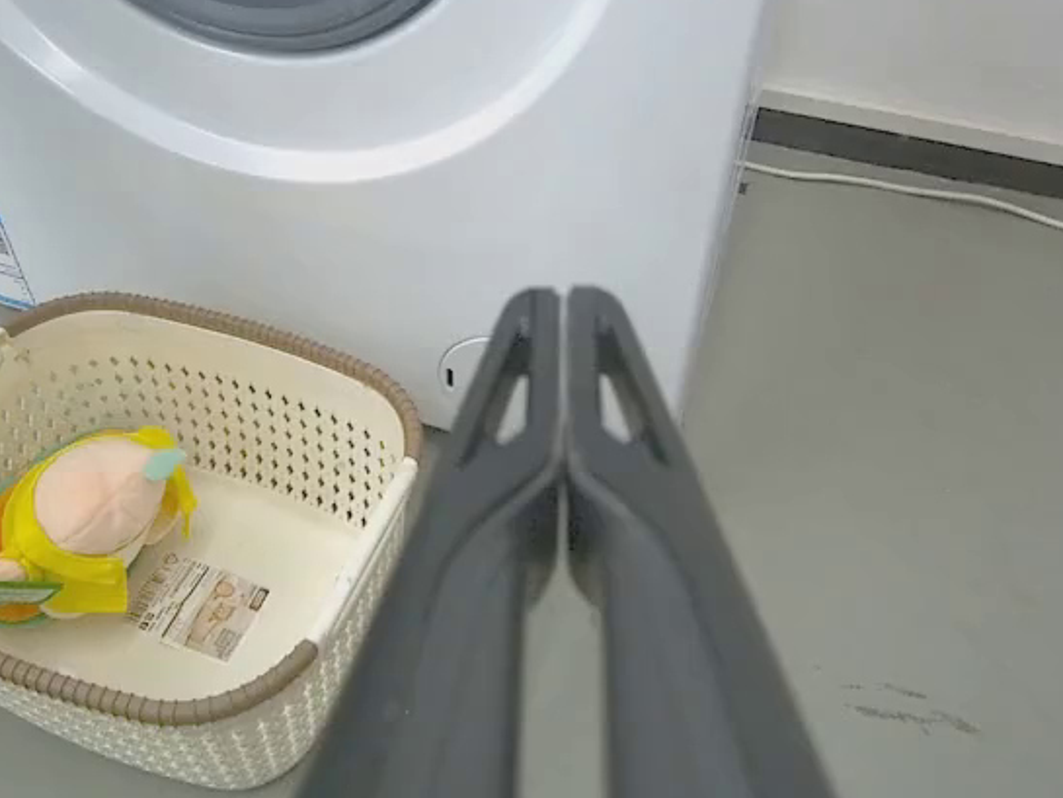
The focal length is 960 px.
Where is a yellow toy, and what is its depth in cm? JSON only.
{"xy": [53, 539], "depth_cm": 52.3}
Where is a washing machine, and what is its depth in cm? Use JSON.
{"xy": [272, 38], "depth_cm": 56.3}
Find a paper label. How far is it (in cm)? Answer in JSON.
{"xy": [201, 603], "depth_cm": 61.8}
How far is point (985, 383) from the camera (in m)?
0.819
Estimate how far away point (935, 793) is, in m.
0.560
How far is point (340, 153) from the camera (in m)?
0.589
